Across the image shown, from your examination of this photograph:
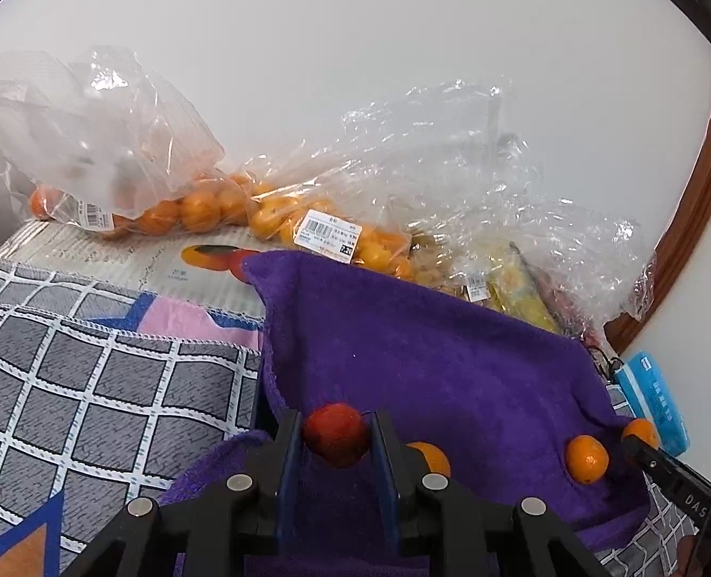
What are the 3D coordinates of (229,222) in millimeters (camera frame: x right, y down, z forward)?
(-123, -69, 308)

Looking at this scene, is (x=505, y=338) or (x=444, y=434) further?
(x=505, y=338)

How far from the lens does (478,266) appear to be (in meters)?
0.33

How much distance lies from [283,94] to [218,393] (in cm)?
30.5

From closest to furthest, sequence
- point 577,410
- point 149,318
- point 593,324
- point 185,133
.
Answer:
point 149,318
point 185,133
point 577,410
point 593,324

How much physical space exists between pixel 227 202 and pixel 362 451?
27.7cm

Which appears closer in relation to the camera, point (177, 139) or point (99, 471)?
point (99, 471)

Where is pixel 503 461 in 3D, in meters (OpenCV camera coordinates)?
(0.104, 0.114, 0.187)

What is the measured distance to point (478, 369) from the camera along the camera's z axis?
259mm

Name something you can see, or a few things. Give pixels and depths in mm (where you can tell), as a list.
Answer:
- small red fruit [336, 433]: 103 mm
- purple towel [438, 355]: 253 mm
- grey checked cloth [46, 371]

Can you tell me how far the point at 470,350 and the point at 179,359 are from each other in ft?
0.75

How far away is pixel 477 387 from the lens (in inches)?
9.42

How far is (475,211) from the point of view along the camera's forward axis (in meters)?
0.34

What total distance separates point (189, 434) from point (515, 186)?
1.275 ft

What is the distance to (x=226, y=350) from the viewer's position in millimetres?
182

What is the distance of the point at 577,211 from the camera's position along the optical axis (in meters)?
0.29

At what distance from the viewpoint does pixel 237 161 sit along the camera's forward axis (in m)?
0.33

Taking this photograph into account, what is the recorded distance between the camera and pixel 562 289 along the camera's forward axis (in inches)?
13.30
